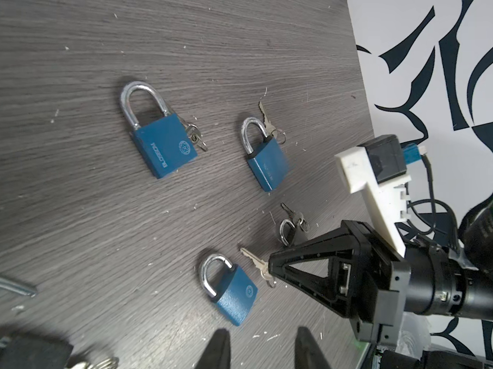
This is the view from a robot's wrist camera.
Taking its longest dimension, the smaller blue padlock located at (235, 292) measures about 2.4 in.
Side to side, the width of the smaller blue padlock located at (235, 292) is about 1.4 in.
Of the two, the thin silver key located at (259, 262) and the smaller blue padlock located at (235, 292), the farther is the thin silver key.
